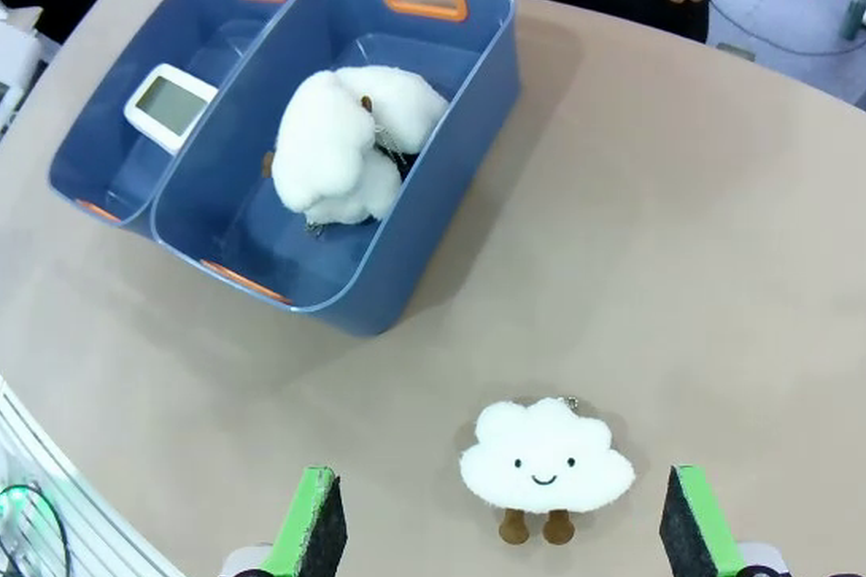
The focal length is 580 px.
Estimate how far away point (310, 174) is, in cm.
36.3
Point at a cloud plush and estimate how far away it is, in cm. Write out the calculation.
Location: (547, 458)
Opposite edges: (486, 502), (603, 423)
Apparent size = √((603 − 486)² + (502 − 423)²) = 141 px
Physical size ≈ 8.6 cm
Distance = focal length × physical size ÷ apparent size = 580 × 8.6 ÷ 141 = 35.4 cm
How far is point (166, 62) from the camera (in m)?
0.51
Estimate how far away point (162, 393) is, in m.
0.45
